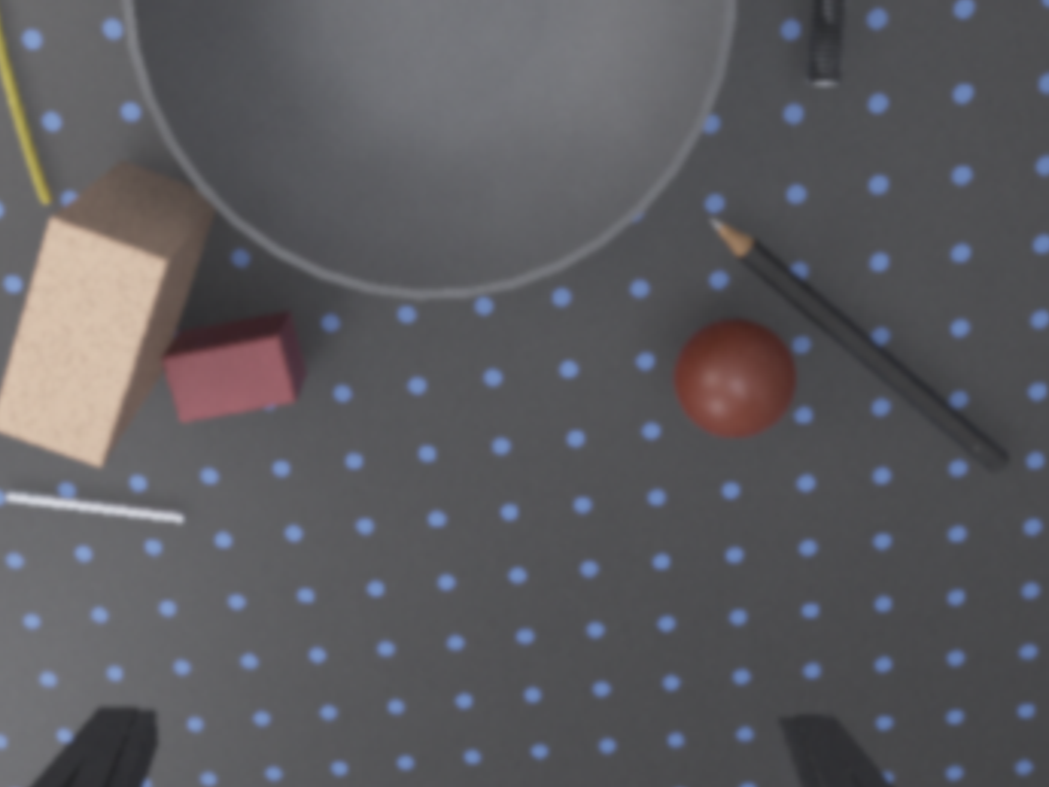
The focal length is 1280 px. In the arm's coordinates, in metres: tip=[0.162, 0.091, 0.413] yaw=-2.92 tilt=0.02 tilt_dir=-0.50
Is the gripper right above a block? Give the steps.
Block: pixel (235, 366)
Where the gripper would land: (485, 135)
Offset right in the picture: about -0.087 m
Offset up in the picture: about -0.079 m
Picture right, in the arm's axes = (cos(yaw), sin(yaw)) = (cos(-2.92), sin(-2.92)) = (-0.976, -0.220)
Picture up, in the arm's axes = (-sin(yaw), cos(yaw)) = (0.220, -0.976)
Move = offset right * picture right + offset up * picture up = -0.087 * (-0.976, -0.220) + (-0.079) * (0.220, -0.976) = (0.068, 0.096) m
New position = tip + move = (0.162, 0.091) + (0.068, 0.096) = (0.230, 0.187) m
Length of the move = sqrt(0.068^2 + 0.096^2) = 0.118 m
Lined up (within 0.02 m)? 0.118 >= 0.02, so no
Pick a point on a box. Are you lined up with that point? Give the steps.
Box: pixel (101, 311)
Where the gripper would land: (485, 135)
Offset right in the picture: about -0.117 m
Offset up in the picture: about -0.041 m
Picture right, in the arm's axes = (cos(yaw), sin(yaw)) = (cos(-2.92), sin(-2.92)) = (-0.976, -0.220)
Picture up, in the arm's axes = (-sin(yaw), cos(yaw)) = (0.220, -0.976)
Move = offset right * picture right + offset up * picture up = -0.117 * (-0.976, -0.220) + (-0.041) * (0.220, -0.976) = (0.105, 0.066) m
New position = tip + move = (0.162, 0.091) + (0.105, 0.066) = (0.267, 0.157) m
Length of the move = sqrt(0.105^2 + 0.066^2) = 0.124 m
Lined up (within 0.02 m)? 0.124 >= 0.02, so no
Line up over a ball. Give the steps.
Ball: pixel (734, 378)
Where the gripper would land: (485, 135)
Offset right in the picture: about 0.086 m
Offset up in the picture: about -0.075 m
Picture right, in the arm's axes = (cos(yaw), sin(yaw)) = (cos(-2.92), sin(-2.92)) = (-0.976, -0.220)
Picture up, in the arm's axes = (-sin(yaw), cos(yaw)) = (0.220, -0.976)
Move = offset right * picture right + offset up * picture up = 0.086 * (-0.976, -0.220) + (-0.075) * (0.220, -0.976) = (-0.100, 0.054) m
New position = tip + move = (0.162, 0.091) + (-0.100, 0.054) = (0.062, 0.145) m
Length of the move = sqrt((-0.100)^2 + 0.054^2) = 0.114 m
Already lined up (within 0.02 m)? 0.114 >= 0.02, so no
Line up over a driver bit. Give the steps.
Driver bit: pixel (95, 505)
Where the gripper would land: (485, 135)
Offset right in the picture: about -0.152 m
Offset up in the picture: about -0.149 m
Picture right, in the arm's axes = (cos(yaw), sin(yaw)) = (cos(-2.92), sin(-2.92)) = (-0.976, -0.220)
Picture up, in the arm's axes = (-sin(yaw), cos(yaw)) = (0.220, -0.976)
Move = offset right * picture right + offset up * picture up = -0.152 * (-0.976, -0.220) + (-0.149) * (0.220, -0.976) = (0.116, 0.179) m
New position = tip + move = (0.162, 0.091) + (0.116, 0.179) = (0.278, 0.270) m
Length of the move = sqrt(0.116^2 + 0.179^2) = 0.213 m
Already lined up (within 0.02 m)? 0.213 >= 0.02, so no
